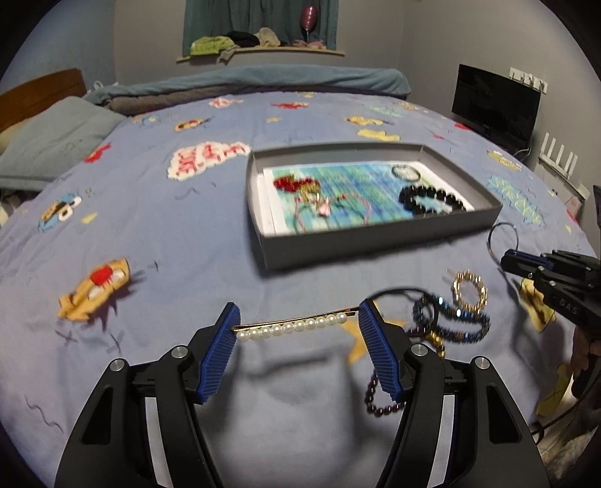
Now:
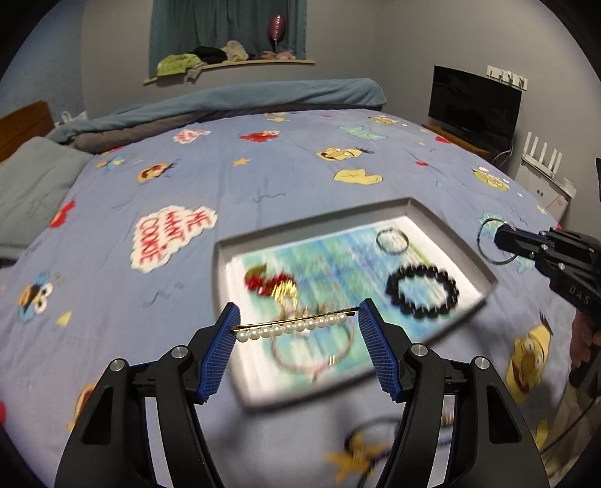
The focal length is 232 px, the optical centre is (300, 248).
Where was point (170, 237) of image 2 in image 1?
[207, 158]
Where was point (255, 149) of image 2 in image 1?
[286, 112]
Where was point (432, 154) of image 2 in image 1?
[449, 134]
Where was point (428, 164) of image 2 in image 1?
[444, 138]
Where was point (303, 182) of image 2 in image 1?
[329, 133]
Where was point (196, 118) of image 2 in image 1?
[229, 90]
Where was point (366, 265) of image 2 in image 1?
[382, 183]
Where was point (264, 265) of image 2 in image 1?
[291, 175]
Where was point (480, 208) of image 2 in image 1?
[490, 173]
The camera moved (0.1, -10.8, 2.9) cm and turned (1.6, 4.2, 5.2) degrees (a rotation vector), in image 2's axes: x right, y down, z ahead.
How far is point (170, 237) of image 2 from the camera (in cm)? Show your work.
Same point in image 1: (207, 158)
Lens distortion: too large to triangulate
Depth by eye ≈ 31.2 cm
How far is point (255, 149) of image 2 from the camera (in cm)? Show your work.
Same point in image 1: (286, 112)
Lens distortion: too large to triangulate
Depth by eye ≈ 57.4 cm
